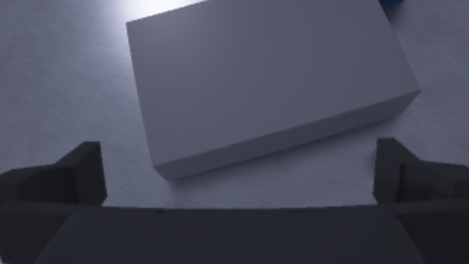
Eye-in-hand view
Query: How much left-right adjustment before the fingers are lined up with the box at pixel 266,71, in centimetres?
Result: right by 1.4 cm
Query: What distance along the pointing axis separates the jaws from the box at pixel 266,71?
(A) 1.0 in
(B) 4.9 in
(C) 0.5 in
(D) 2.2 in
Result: B
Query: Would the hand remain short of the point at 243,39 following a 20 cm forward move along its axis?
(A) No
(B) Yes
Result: A
